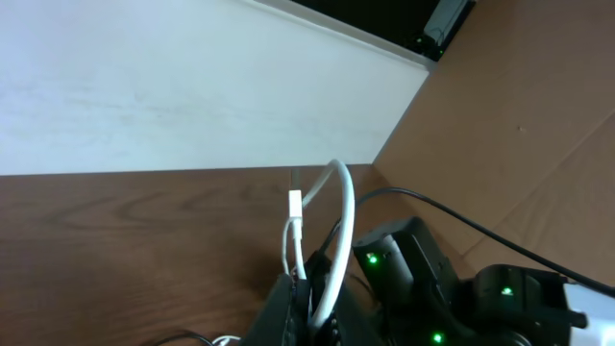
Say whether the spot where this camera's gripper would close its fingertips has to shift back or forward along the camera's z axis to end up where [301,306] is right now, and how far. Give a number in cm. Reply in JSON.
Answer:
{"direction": "back", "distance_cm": 1.7}

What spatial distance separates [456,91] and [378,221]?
422mm

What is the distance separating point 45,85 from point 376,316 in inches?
20.73

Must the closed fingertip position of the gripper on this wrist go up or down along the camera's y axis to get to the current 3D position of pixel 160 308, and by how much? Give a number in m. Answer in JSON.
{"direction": "down", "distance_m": 0.151}

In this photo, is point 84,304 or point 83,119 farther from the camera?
point 83,119

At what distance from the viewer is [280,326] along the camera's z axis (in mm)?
61

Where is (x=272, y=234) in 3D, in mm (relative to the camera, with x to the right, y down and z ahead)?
(-76, 119, 628)

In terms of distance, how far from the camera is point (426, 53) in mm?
919

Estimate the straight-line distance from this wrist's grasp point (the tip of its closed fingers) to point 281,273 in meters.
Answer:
0.490

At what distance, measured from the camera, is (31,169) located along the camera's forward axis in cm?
49.3

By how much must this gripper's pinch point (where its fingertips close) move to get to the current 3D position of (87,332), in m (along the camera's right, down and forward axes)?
(-0.267, 0.155, 0.276)

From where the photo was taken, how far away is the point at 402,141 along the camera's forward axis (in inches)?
39.06

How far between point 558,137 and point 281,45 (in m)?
0.651

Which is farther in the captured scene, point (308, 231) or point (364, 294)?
point (308, 231)

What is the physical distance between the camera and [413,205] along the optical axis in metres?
0.967

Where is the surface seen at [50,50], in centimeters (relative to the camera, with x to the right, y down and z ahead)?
(-34.8, -16.7, 41.3)

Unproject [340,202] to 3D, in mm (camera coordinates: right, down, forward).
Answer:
(80, 72, 822)

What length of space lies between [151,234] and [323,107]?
483mm

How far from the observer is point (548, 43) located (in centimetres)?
70.4

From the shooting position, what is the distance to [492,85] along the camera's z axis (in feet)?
2.601

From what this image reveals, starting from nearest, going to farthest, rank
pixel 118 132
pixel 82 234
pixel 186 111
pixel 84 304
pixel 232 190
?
pixel 84 304, pixel 82 234, pixel 118 132, pixel 186 111, pixel 232 190

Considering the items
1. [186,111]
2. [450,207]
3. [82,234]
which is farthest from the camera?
[450,207]

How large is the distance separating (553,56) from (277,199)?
708 mm

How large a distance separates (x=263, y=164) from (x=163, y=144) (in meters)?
0.260

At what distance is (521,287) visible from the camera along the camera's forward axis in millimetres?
239

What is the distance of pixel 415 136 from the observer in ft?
3.142

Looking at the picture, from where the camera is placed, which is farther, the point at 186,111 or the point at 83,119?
the point at 186,111
